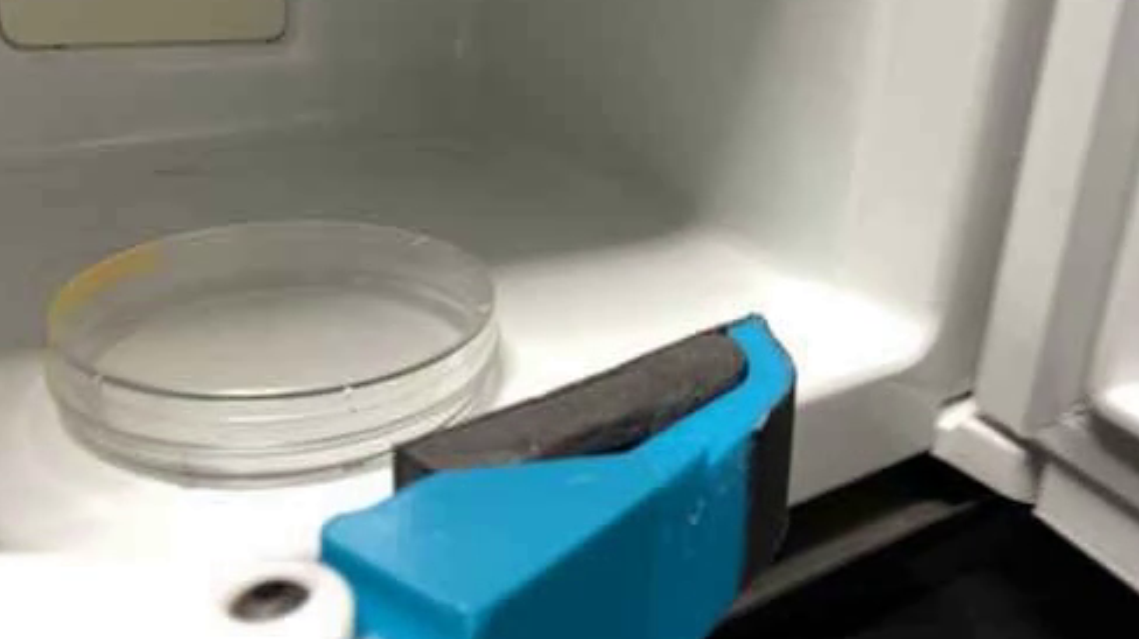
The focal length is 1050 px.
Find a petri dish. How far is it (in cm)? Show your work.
Position in the image: (281, 395)
Edges: (46, 360), (496, 341)
Size in pixels = √((496 - 46)² + (360 - 341)²) = 450 px
Actual size ≈ 9.4 cm
Distance from the camera = focal length × actual size / size in pixels = 1050 × 9.4 / 450 = 21.9 cm
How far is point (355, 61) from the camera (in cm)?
44.7
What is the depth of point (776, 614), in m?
0.263
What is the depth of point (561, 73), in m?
0.414
